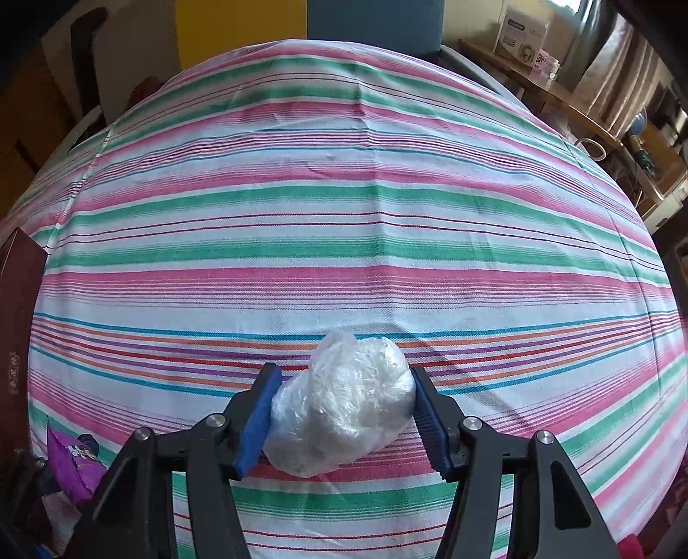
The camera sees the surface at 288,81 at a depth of 191 mm.
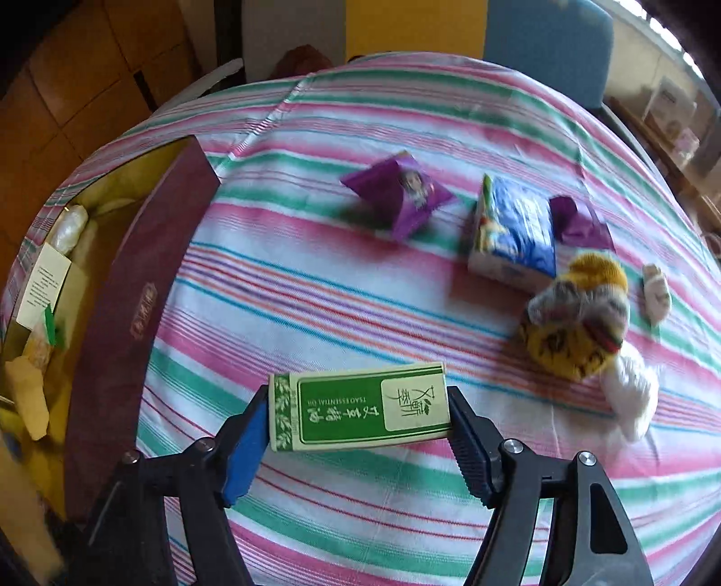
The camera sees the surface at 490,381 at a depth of 130 mm.
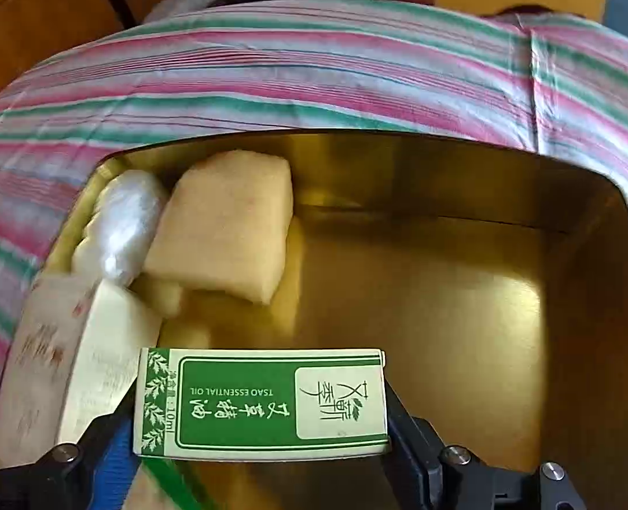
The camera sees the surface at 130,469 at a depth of 75 mm.
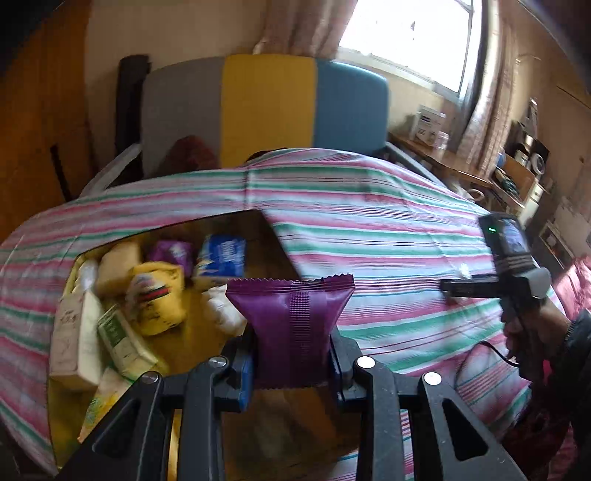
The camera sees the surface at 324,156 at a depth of 502 mm.
